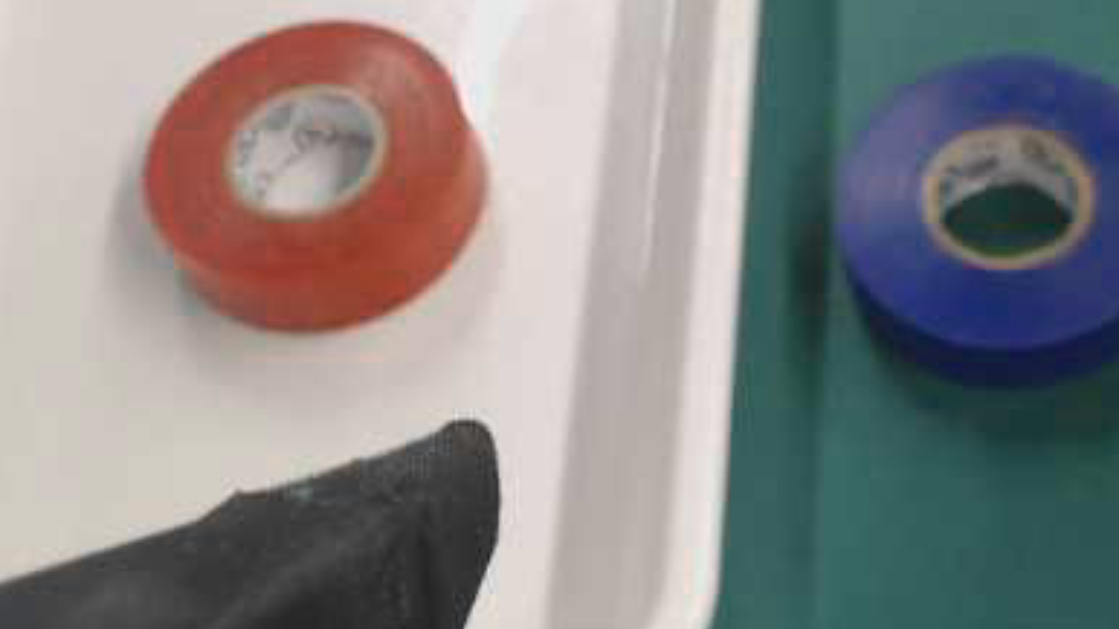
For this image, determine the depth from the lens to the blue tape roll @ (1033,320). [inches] approx. 15.1 inches
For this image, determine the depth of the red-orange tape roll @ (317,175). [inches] approx. 17.0 inches
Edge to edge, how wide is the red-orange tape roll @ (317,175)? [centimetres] approx. 7.0 centimetres
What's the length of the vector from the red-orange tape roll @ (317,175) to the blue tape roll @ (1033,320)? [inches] approx. 6.8 inches
